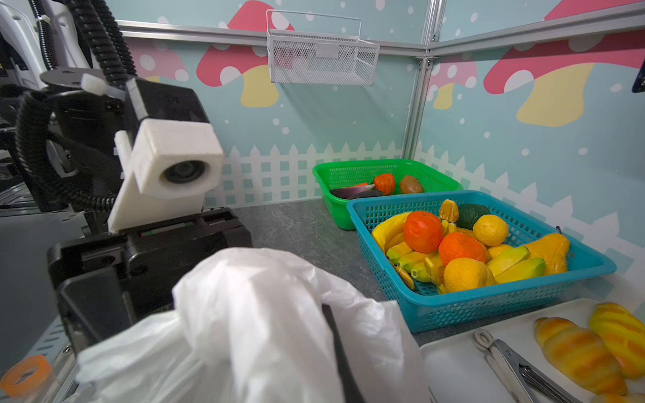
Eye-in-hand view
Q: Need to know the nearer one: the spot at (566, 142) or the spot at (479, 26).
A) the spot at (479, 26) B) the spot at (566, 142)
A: B
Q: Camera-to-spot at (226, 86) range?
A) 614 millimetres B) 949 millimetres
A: A
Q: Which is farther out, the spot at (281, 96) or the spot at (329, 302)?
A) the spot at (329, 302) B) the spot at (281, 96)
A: B
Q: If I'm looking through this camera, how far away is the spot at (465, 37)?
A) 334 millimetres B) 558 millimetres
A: B
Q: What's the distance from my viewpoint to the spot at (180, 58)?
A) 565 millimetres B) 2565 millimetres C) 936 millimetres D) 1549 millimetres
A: A
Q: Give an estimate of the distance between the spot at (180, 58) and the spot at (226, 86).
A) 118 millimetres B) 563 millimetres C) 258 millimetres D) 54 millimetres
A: A
